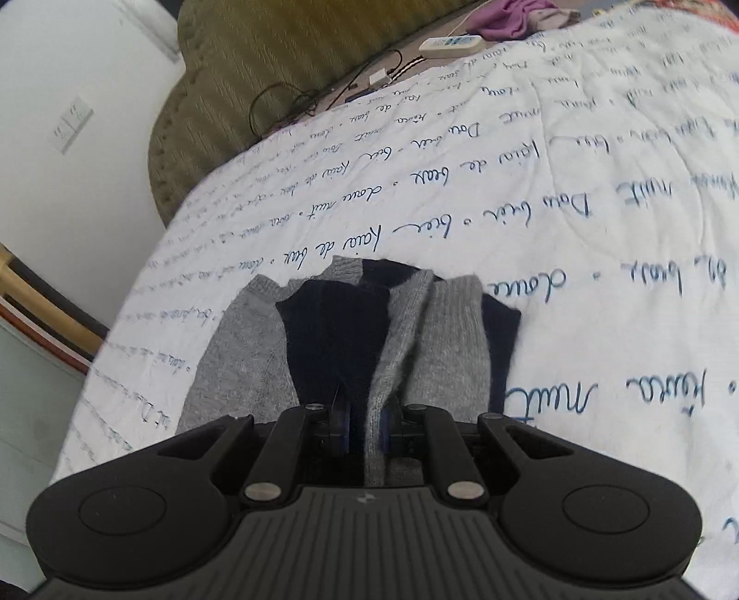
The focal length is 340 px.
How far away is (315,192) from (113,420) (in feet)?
1.415

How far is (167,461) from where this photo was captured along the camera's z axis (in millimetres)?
61

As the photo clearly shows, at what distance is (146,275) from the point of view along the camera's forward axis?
640 millimetres

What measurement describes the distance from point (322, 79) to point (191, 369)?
94.5cm

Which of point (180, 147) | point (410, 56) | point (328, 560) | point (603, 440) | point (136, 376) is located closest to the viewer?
point (328, 560)

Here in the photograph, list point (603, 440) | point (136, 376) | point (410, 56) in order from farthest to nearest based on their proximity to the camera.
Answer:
point (410, 56)
point (136, 376)
point (603, 440)

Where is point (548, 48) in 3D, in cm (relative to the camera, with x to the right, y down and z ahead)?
(24.0, -34.5, 30.7)

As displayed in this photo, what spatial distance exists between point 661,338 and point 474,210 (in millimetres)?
158

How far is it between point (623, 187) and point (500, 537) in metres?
0.224

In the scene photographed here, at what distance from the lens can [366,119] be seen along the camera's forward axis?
1.434 ft

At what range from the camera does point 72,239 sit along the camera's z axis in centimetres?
80.9

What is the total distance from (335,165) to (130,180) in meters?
0.836

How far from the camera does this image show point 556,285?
0.168 m

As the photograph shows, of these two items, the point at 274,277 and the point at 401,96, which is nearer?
the point at 274,277

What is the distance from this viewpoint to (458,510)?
5.3 cm

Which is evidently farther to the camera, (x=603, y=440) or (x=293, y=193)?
(x=293, y=193)

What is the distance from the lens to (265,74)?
0.804 m

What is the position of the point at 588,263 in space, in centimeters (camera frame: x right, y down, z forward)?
(12.4, -2.6, 16.2)

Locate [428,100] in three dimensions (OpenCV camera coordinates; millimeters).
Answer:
(81, -271, 381)

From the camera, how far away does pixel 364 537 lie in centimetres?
4.8

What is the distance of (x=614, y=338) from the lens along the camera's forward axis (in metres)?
0.134

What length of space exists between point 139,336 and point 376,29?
3.557 feet
